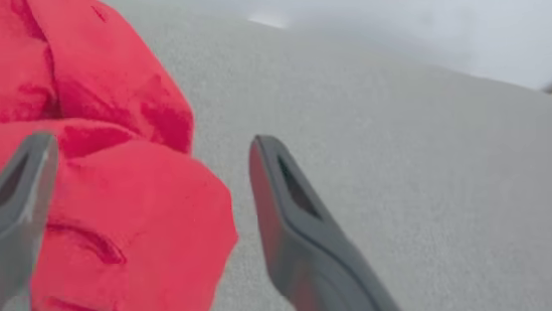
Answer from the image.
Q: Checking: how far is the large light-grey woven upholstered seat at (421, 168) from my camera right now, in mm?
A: 536 mm
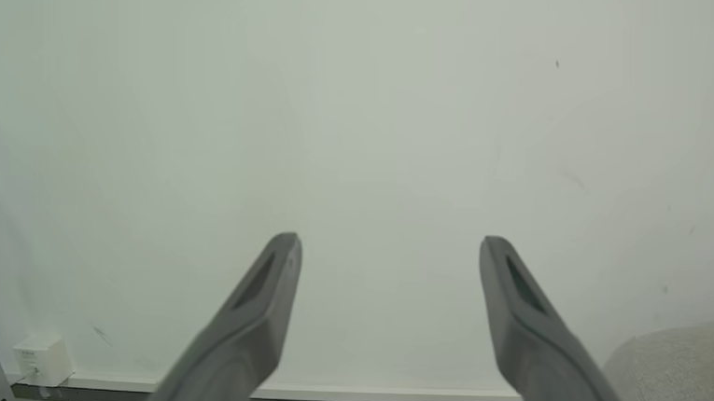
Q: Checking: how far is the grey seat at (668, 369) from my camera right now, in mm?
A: 370 mm
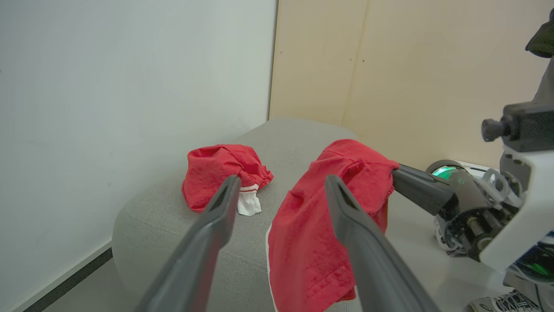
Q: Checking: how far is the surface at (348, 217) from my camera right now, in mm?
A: 80 mm
